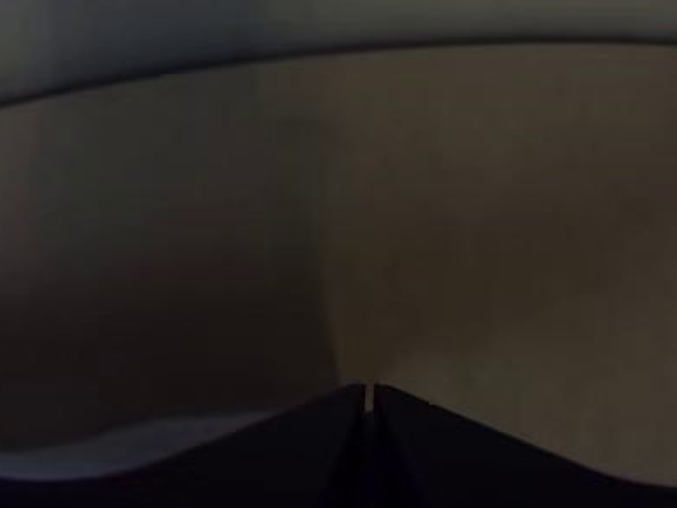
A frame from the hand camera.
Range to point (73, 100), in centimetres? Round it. Estimated at 26cm.
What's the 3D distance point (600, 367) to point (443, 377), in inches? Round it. Around 2in.
